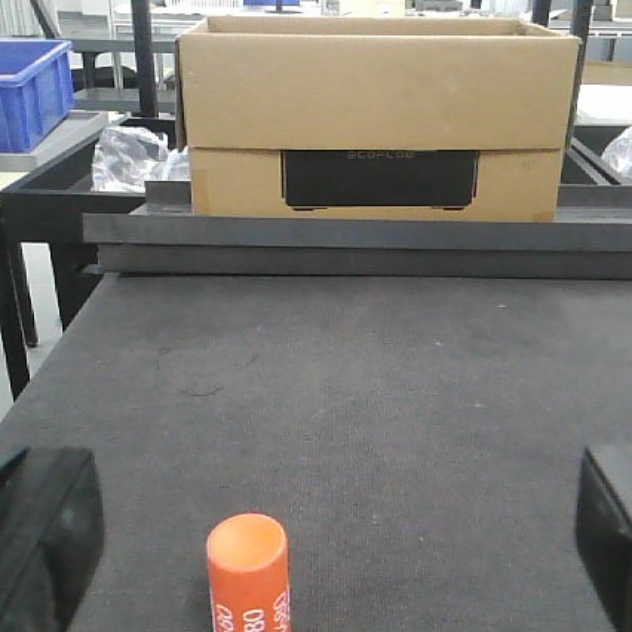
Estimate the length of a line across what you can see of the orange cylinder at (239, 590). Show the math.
Real size ~ 4.5 cm
Opposite edges: (209, 592), (289, 589)
Apparent size = sqrt((289 - 209)**2 + (592 - 589)**2) = 80 px
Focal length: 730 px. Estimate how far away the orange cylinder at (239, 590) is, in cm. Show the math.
Depth = focal length * real size / apparent size = 730 * 4.5 / 80 = 41.1 cm
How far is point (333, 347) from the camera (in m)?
0.77
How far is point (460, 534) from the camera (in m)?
0.53
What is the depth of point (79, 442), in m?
0.63
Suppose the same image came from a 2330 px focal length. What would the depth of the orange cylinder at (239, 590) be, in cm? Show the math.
Depth = focal length * real size / apparent size = 2330 * 4.5 / 80 = 131.1 cm
